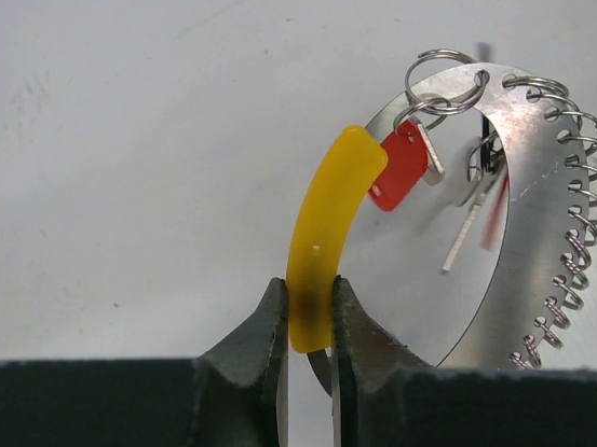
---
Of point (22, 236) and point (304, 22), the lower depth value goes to point (304, 22).
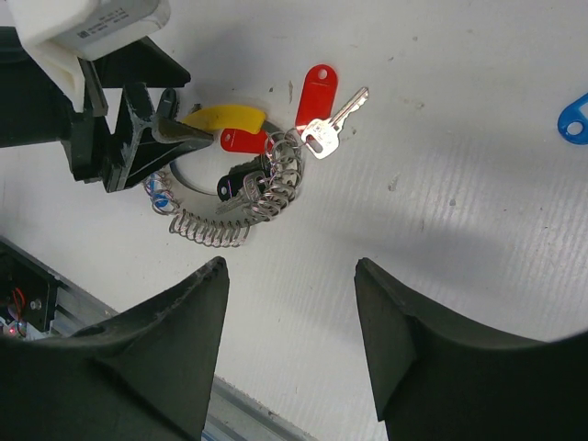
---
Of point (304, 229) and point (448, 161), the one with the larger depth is point (304, 229).
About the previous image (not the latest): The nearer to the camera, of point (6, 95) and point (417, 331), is point (417, 331).
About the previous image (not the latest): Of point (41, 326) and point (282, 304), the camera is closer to point (282, 304).
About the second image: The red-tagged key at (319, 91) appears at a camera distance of 235 mm.
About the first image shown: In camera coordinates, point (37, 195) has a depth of 347 mm.
